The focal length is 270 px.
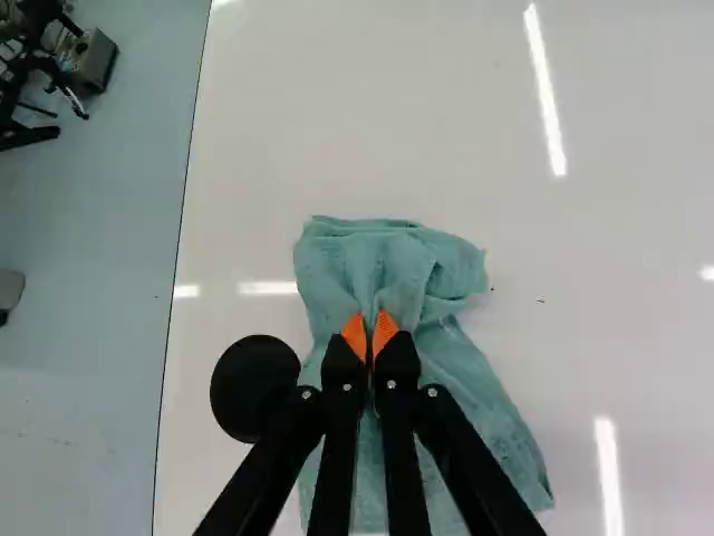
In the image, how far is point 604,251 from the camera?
0.652 ft

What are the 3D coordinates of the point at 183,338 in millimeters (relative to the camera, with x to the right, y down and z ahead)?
(-160, 53, 230)

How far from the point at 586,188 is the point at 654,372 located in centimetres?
14.2

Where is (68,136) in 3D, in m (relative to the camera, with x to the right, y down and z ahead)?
(-1.773, -0.840, 1.508)

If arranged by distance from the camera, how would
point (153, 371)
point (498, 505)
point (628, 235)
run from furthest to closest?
point (153, 371), point (628, 235), point (498, 505)

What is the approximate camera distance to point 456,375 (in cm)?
17.5

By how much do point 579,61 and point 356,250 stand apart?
27.3cm

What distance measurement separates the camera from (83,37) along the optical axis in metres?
1.429

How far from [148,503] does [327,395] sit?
56.81 inches

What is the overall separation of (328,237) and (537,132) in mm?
202

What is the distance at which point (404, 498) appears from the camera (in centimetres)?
8.4

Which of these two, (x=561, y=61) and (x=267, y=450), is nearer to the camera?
(x=267, y=450)

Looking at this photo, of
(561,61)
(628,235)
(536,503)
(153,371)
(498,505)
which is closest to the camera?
(498,505)

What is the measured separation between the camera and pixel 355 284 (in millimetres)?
187

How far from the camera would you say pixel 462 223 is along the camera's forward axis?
0.220m

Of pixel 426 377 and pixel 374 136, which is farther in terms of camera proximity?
pixel 374 136

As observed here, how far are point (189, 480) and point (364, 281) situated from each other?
207mm

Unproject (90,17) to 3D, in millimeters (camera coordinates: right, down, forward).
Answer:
(-1989, -1878, 1761)

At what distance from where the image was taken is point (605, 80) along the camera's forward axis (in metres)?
0.229

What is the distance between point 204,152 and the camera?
0.887ft

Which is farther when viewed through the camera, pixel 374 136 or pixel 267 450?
pixel 374 136

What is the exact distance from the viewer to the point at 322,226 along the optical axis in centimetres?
21.6

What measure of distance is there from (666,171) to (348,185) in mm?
258
